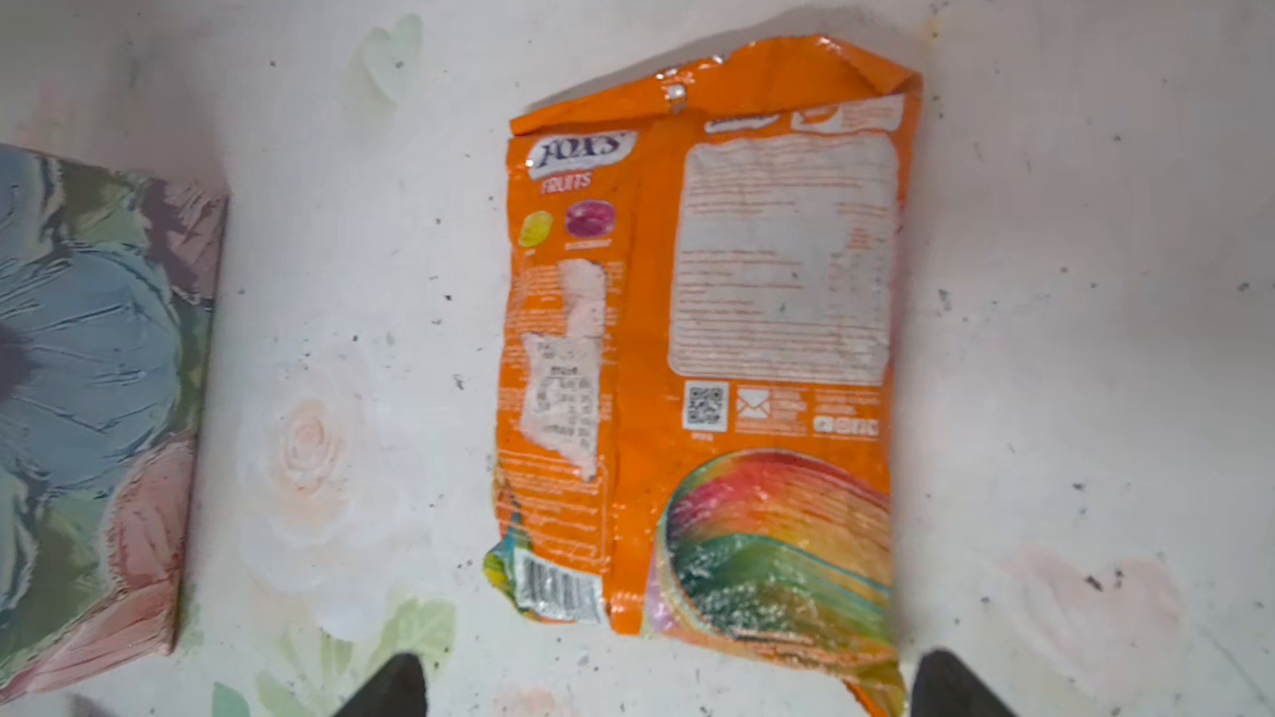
Jaw opening for the orange packet?
A) 3.8 cm
B) 6.6 cm
C) 11.5 cm
D) 20.1 cm
C)
